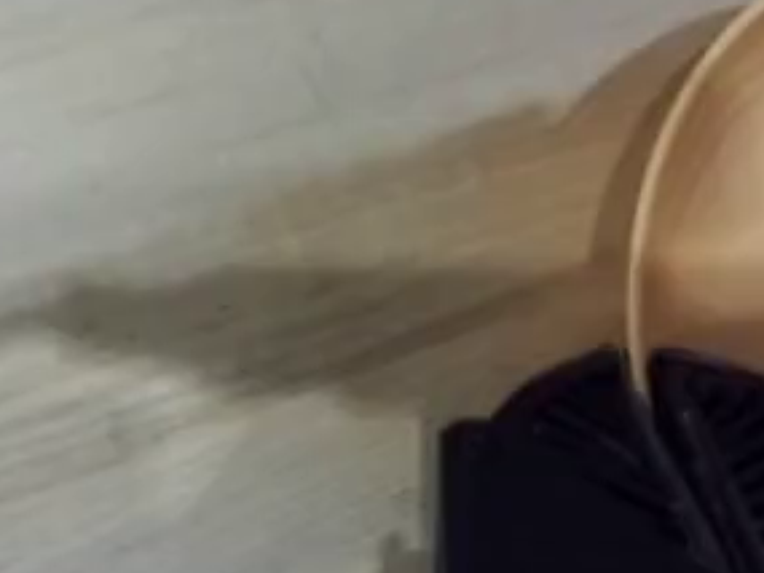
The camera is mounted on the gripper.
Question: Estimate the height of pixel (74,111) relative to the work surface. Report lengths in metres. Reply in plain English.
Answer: It's 0.000 metres up.

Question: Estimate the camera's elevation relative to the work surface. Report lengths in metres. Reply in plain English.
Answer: The camera is at 0.227 metres.

